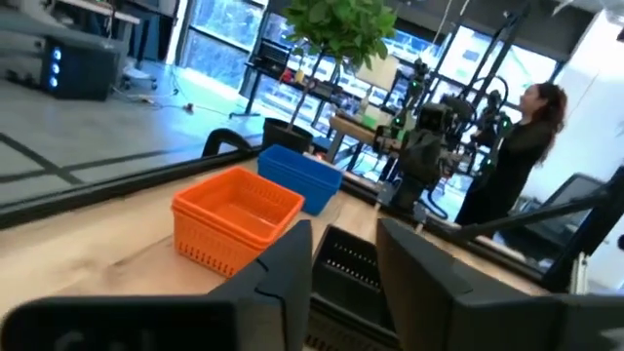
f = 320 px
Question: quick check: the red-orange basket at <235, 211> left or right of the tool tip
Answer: From what I can see, left.

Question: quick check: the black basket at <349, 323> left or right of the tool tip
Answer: From what I can see, right.

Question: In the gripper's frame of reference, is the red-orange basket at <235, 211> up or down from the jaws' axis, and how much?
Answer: You'd move 14.5 cm down.

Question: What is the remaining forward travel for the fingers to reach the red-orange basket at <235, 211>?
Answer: 31.7 cm or so.

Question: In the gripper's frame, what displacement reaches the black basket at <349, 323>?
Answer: The gripper should go 1.9 cm right, 15.3 cm down and 11.5 cm forward.

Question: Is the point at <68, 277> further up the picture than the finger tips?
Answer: No.

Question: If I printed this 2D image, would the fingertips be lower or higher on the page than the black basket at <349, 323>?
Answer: In the 2D image, the fingertips appear higher than the black basket at <349, 323>.

